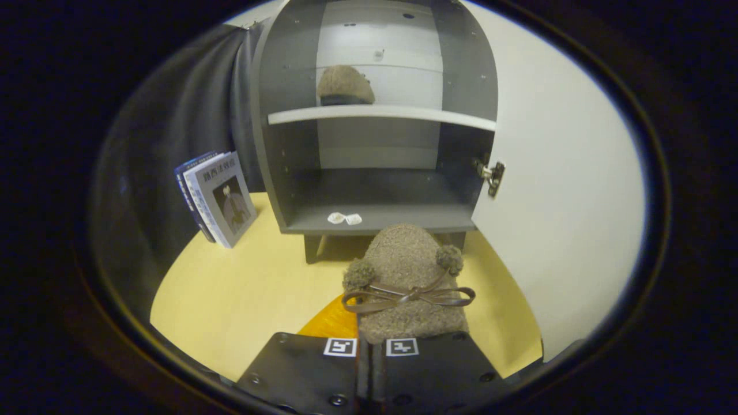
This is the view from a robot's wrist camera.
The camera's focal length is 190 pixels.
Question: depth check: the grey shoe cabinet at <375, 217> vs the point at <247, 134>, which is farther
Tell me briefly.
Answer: the point at <247, 134>

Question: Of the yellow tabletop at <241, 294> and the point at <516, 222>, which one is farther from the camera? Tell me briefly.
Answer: The yellow tabletop at <241, 294>.

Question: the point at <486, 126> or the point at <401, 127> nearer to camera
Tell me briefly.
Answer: The point at <486, 126> is the nearer one.

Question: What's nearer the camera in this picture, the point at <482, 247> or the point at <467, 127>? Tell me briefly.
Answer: Should be the point at <467, 127>.

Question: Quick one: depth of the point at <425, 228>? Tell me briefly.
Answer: It's roughly 0.302 m from the lens.

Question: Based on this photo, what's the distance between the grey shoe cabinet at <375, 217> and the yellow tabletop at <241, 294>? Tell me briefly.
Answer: Close to 0.342 m.

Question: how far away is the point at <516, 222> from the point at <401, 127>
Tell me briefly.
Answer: Roughly 0.407 m in a straight line.

